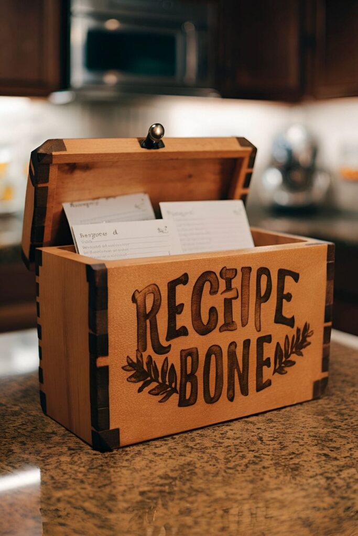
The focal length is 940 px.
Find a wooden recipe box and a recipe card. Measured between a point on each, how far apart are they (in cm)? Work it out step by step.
Wooden recipe box: at (169, 302), depth ≈ 75.2 cm
Recipe card: at (127, 239), depth ≈ 81.6 cm
Difference in the image plane ≈ 6.4 cm
Depth difference = 81.6 − 75.2 = 6.4 cm
Total distance = √(difference in the image plane² + depth difference²) = √(6.4² + 6.4²) = 9.1 cm
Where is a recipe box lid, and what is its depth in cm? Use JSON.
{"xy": [127, 177], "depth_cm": 87.1}
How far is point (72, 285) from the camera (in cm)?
74.3
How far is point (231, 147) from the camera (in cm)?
90.4
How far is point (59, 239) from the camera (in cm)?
84.1
